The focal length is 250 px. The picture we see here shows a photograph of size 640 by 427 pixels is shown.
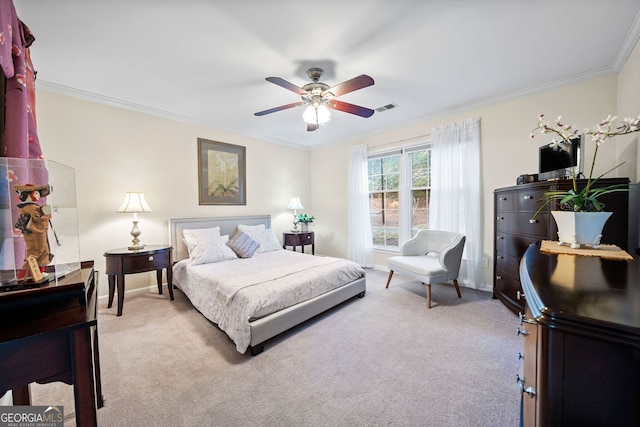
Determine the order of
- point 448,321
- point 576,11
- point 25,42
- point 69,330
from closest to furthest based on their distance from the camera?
1. point 69,330
2. point 25,42
3. point 576,11
4. point 448,321

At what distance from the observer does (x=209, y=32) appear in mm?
1995

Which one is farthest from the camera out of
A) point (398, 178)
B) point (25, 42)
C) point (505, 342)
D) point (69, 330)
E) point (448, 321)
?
point (398, 178)

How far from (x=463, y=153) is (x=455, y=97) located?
0.80m

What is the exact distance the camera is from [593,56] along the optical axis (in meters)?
2.38

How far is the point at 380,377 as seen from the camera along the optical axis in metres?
1.84

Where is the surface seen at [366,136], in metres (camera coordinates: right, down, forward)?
(0.90, -1.48, 4.83)

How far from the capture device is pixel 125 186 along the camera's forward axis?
3.35 metres

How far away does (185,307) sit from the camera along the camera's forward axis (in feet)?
10.1

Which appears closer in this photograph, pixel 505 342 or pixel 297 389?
pixel 297 389

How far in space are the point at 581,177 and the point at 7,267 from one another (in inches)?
159

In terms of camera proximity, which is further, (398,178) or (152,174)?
(398,178)

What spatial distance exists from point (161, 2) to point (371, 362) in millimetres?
3043

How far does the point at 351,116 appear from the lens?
12.7ft

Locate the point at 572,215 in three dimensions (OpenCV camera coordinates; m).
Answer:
(1.41, 0.01, 1.39)

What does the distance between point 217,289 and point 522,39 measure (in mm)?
3524

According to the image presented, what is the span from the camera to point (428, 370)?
1.91 meters

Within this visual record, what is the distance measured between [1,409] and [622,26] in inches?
174

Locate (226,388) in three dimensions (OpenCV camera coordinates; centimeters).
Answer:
(-65, 121, 174)

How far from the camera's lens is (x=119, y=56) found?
7.52ft

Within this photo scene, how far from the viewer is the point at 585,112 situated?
278 centimetres

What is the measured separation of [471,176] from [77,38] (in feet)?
14.8

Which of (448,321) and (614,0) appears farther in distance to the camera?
(448,321)
